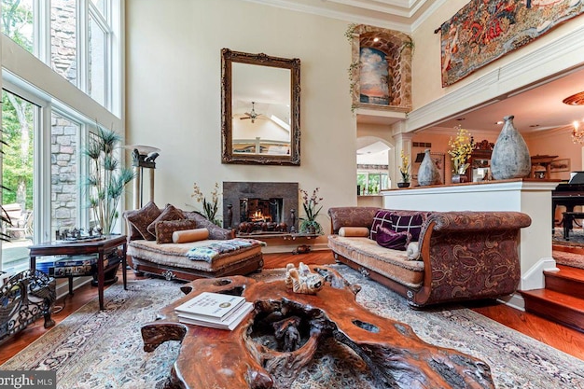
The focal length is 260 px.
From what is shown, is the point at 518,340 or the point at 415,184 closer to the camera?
the point at 518,340

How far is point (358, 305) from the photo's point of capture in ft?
5.06

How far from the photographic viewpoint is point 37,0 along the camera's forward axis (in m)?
2.61

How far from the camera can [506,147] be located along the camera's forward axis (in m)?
2.42

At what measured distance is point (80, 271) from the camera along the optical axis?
228 centimetres

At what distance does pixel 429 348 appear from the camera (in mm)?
1088

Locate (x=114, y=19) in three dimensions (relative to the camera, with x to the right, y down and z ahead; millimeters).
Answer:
(-2923, -2887, 4154)

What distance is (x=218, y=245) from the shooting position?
3.00 m

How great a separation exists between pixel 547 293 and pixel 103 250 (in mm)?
3976

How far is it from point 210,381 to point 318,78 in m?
5.28

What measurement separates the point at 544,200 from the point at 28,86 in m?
4.90

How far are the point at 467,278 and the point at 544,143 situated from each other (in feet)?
25.9

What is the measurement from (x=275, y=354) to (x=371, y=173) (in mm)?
9528

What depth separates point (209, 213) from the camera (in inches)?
177

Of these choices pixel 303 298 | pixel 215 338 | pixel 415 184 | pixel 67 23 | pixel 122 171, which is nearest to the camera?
pixel 215 338

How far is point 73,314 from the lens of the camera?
2201mm

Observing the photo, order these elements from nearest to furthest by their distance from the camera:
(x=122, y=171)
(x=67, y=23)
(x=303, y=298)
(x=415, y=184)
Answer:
(x=303, y=298), (x=67, y=23), (x=122, y=171), (x=415, y=184)

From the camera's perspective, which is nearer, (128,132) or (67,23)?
(67,23)

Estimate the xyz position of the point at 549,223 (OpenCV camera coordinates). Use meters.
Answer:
(2.39, 0.27, 2.39)

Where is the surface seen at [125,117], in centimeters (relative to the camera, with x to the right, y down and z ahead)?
(-285, -133, 434)

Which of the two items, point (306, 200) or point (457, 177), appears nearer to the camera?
point (457, 177)

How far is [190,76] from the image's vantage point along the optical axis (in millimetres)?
4579

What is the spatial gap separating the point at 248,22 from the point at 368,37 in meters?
2.61
